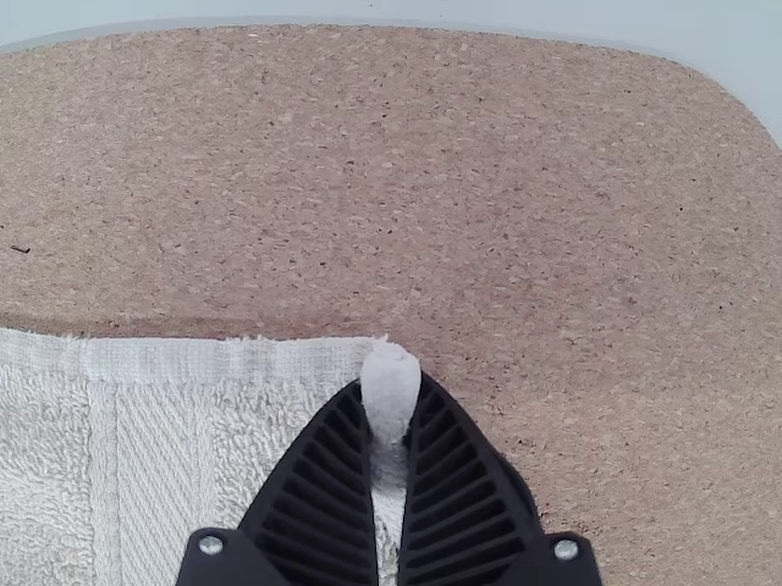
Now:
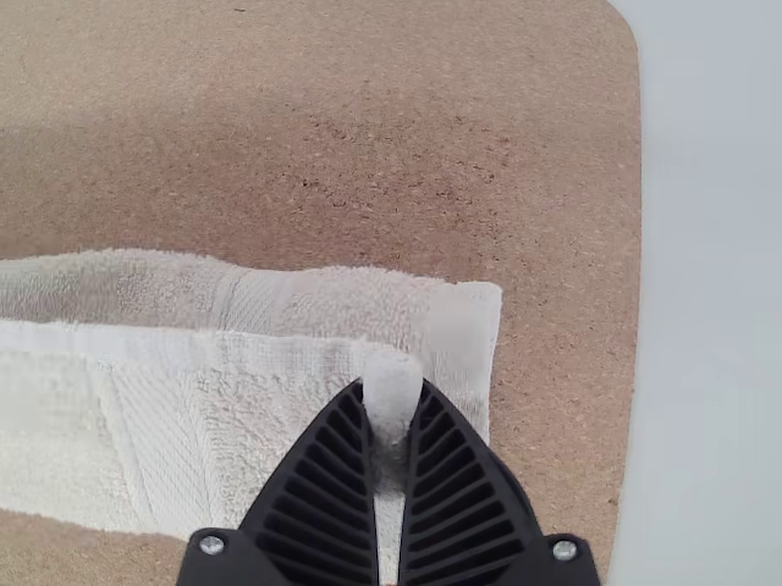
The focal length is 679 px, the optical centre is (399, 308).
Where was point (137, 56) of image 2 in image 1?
out of view
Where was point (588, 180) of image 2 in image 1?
[716, 562]
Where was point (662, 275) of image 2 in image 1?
out of view
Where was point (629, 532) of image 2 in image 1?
out of view
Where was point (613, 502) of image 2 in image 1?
out of view
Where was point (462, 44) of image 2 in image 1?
[483, 297]
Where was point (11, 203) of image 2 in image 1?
out of view
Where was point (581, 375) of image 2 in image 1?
out of view
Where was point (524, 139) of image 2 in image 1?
[615, 518]
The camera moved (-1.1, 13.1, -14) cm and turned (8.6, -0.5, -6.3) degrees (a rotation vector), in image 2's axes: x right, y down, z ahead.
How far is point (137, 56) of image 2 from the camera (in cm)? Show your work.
In image 1: out of view, so can't triangulate
Estimated depth ≈ 26.3 cm
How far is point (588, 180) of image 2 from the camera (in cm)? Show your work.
In image 1: (716, 562)
Lens distortion: too large to triangulate
Estimated depth ≈ 25.1 cm
